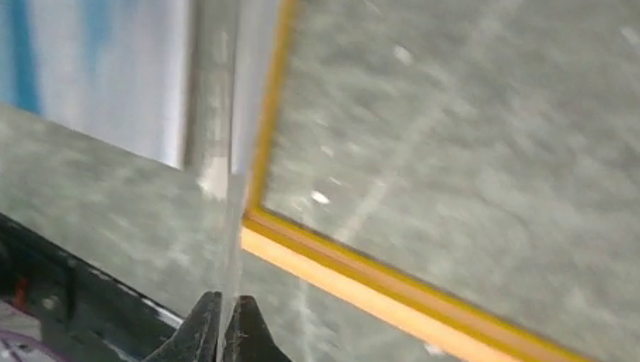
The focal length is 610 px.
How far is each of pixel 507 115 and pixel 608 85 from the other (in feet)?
0.140

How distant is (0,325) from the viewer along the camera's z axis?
600 mm

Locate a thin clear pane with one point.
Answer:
[252, 61]

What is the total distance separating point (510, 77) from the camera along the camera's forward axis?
0.294m

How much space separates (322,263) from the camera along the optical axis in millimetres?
364

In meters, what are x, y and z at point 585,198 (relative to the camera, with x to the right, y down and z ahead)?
(0.119, 0.009, 0.290)

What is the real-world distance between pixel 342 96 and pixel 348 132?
19 mm

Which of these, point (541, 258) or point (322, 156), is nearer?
point (541, 258)

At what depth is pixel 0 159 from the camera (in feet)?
1.749

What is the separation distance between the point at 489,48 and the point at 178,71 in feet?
0.638

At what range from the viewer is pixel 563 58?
0.282 metres

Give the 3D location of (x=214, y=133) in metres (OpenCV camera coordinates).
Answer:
(-0.069, -0.030, 0.396)

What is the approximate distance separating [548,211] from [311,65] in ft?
0.472

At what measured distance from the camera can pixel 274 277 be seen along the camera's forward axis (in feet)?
1.301

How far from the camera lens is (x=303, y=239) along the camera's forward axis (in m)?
0.375

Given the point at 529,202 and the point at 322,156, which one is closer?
the point at 529,202

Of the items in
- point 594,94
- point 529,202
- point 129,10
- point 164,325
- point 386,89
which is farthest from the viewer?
point 164,325

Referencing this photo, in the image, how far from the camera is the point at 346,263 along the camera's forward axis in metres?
0.361
